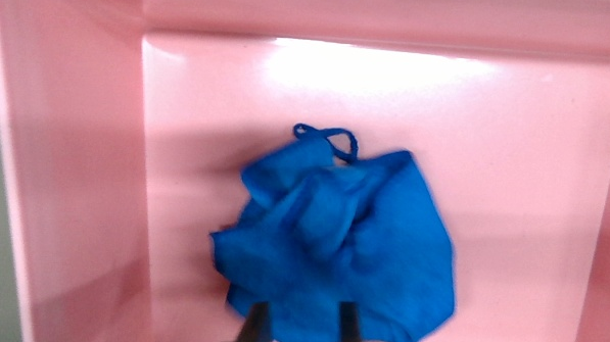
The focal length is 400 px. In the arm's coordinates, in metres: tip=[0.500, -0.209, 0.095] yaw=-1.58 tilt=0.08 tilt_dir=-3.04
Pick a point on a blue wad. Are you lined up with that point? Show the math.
Blue wad: pixel (342, 240)
Going straight down, the gripper lands at: (308, 254)
Gap right in the image ≈ 0.020 m
Gap up in the image ≈ 0.008 m
Image right, in the arm's axes = (cos(yaw), sin(yaw)) = (cos(-1.58), sin(-1.58)) = (-0.009, -1.000)
Image up, in the arm's axes = (-sin(yaw), cos(yaw)) = (1.000, -0.009)
Move = gap right × image right + gap up × image up = 0.020 × (-0.009, -1.000) + 0.008 × (1.000, -0.009) = (0.008, -0.020) m
New position = tip + move = (0.500, -0.209) + (0.008, -0.020) = (0.508, -0.229) m
Distance to move = √(0.008² + (-0.020)²) = 0.022 m
Lined up (within 0.02 m)? 0.022 ≥ 0.02, so no
